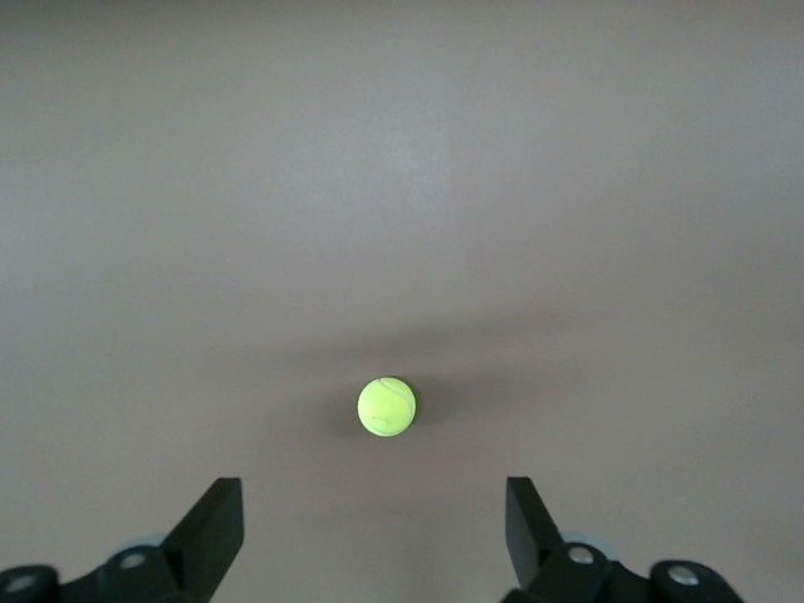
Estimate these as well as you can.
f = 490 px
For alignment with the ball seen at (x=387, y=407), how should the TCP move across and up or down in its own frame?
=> 0.4 inches to the left, then 3.2 inches down.
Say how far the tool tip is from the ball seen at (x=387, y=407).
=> Roughly 14.8 inches.
